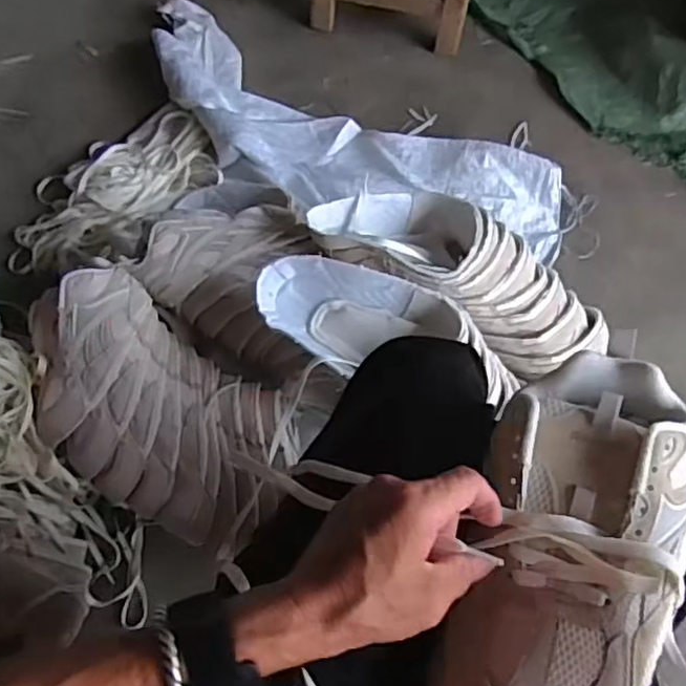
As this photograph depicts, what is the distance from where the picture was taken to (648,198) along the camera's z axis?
4.262ft

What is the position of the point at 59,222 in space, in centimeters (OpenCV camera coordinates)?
(-53.7, -22.2, 130.4)

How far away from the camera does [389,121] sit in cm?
143.8

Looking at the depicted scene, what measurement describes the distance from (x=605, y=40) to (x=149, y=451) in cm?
130.4

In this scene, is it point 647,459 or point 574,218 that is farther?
point 574,218

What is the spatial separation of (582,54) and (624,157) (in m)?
0.30

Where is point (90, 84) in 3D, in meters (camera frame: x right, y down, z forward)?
(-0.576, -0.581, 1.606)

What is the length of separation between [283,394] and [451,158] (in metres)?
0.62

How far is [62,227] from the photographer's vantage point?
50.87 inches

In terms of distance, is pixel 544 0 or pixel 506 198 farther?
pixel 544 0

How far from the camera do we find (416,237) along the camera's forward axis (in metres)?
1.02

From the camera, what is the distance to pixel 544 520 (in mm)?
373

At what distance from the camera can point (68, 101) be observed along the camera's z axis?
62.74 inches

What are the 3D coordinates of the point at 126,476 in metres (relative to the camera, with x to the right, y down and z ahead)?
(-0.288, 0.179, 0.880)

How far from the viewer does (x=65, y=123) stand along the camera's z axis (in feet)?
5.15

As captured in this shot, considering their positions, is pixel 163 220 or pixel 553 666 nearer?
pixel 553 666

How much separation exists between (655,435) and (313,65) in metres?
1.33

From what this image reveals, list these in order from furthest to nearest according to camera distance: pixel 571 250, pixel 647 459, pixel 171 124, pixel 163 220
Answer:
pixel 171 124 → pixel 571 250 → pixel 163 220 → pixel 647 459

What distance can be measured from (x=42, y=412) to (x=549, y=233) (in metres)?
0.91

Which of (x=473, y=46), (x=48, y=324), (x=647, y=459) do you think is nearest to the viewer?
(x=647, y=459)

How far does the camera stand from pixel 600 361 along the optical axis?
0.45 metres

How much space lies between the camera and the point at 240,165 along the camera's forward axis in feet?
4.12

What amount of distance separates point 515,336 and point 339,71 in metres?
0.85
